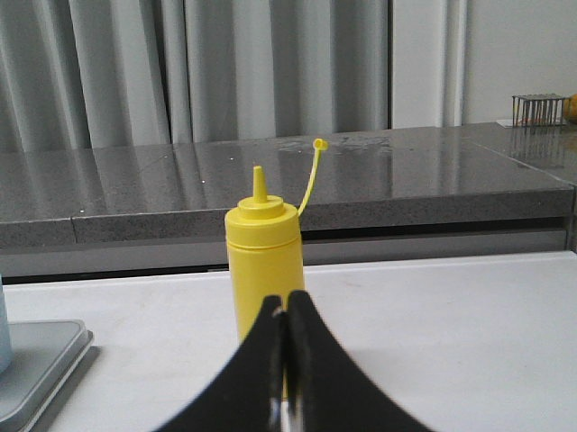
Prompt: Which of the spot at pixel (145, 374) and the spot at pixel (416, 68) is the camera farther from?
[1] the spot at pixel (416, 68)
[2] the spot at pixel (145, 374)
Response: 1

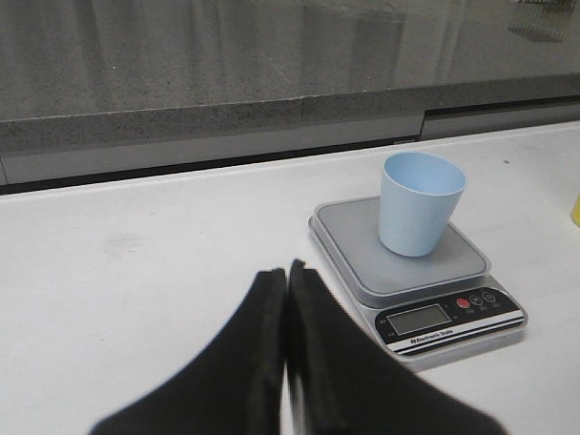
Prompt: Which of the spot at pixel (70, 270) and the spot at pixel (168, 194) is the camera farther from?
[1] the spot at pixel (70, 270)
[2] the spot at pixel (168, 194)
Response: 2

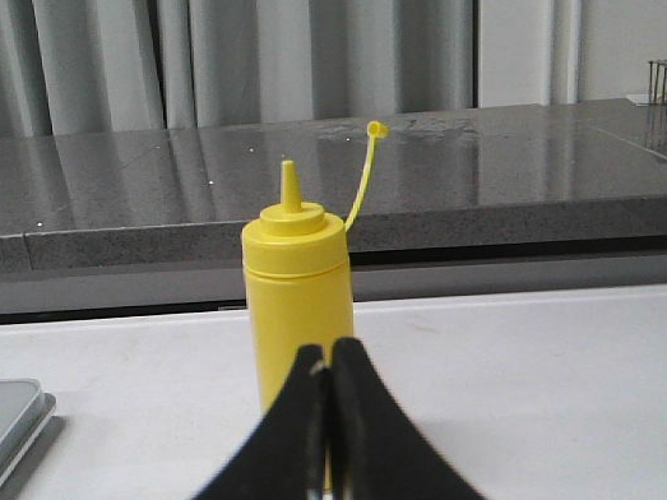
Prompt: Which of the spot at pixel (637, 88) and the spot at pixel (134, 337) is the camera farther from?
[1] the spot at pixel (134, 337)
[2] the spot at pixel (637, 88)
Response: 2

